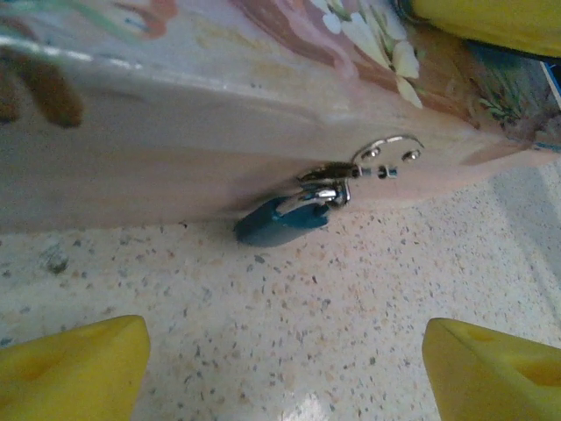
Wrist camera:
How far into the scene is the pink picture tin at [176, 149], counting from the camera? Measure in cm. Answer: 6.7 cm
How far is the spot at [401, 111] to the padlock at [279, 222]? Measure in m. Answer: 0.052 m
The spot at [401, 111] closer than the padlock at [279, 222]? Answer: yes
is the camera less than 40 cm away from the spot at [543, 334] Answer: yes
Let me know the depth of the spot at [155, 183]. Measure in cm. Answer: 8.3 cm
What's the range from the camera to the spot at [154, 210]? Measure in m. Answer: 0.105 m
